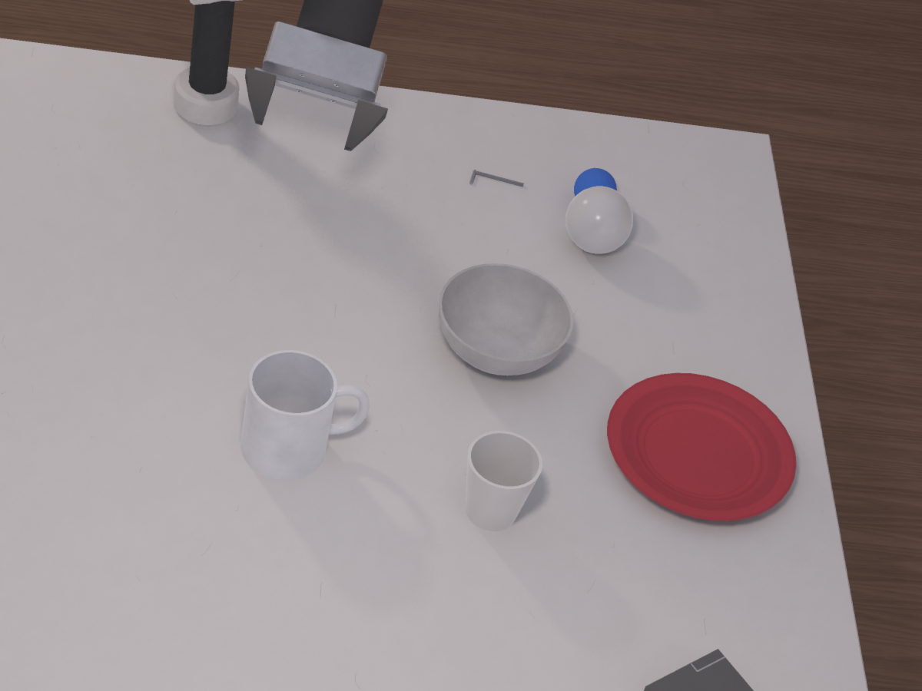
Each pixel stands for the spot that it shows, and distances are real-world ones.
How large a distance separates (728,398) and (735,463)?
8.0 cm

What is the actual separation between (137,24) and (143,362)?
1.533 m

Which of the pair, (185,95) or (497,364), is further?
(185,95)

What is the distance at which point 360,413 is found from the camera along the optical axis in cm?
186.0

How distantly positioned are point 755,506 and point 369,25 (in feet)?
1.944

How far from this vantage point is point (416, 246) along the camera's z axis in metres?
2.098

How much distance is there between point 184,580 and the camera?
1.751m

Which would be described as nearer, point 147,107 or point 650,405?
point 650,405

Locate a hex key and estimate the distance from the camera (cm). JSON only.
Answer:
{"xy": [493, 177], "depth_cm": 219.2}

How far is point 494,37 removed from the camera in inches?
136.64

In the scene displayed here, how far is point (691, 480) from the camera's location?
6.326ft

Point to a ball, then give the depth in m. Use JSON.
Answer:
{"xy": [599, 219], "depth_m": 2.085}

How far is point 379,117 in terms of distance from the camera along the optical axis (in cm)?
188.9

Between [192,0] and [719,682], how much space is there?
2.933 feet

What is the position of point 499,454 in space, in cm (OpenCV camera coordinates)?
(3.6, 10.2, 184.9)

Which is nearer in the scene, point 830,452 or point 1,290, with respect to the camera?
point 1,290

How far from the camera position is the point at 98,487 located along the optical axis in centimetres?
180.7

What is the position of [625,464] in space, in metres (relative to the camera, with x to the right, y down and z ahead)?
(0.159, 0.115, 1.914)

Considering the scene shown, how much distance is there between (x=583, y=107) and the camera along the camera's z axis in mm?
3375
